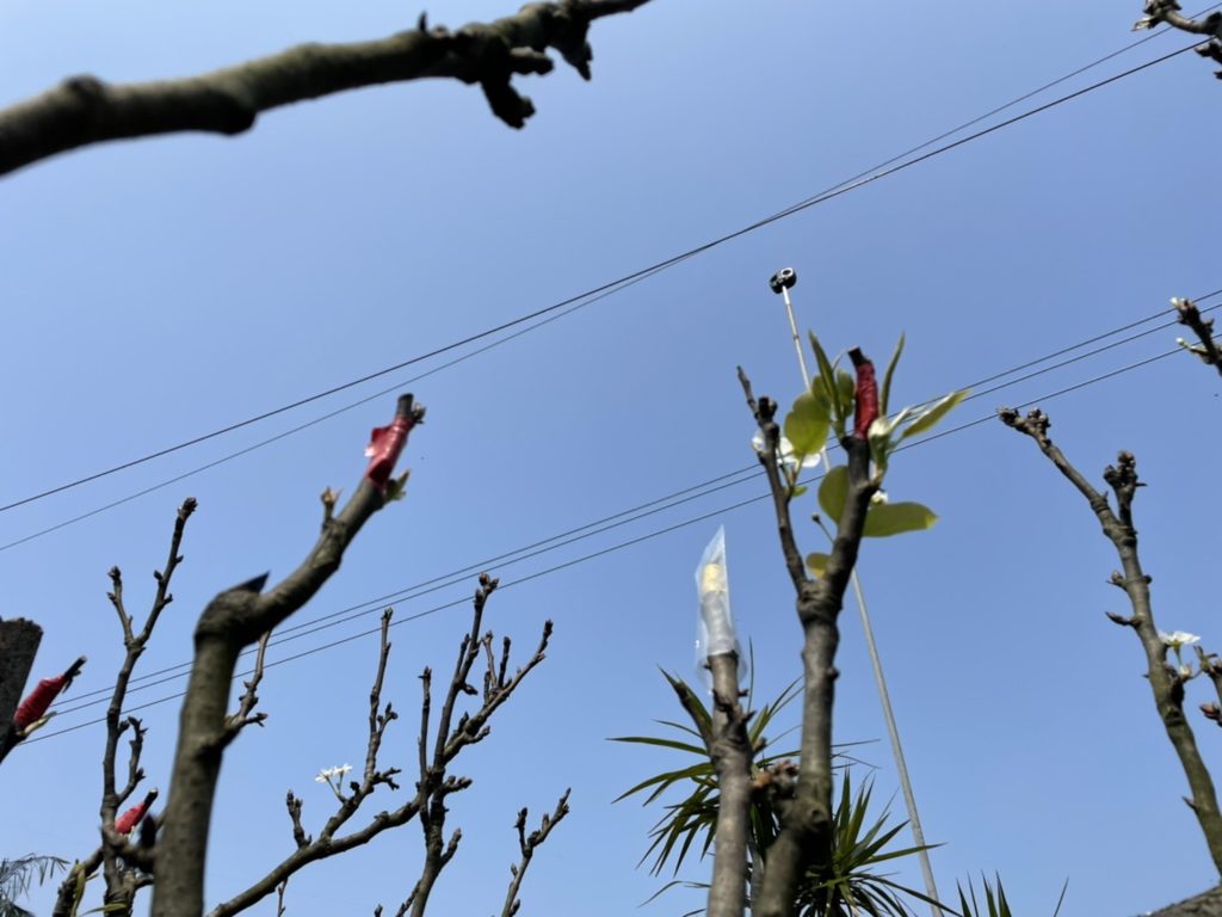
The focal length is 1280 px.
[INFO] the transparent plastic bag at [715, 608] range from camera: 89.1 cm
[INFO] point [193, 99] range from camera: 67.8 cm
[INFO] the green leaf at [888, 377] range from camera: 87.6 cm
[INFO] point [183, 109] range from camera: 67.6 cm
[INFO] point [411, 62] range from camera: 77.9 cm
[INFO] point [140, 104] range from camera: 66.2 cm
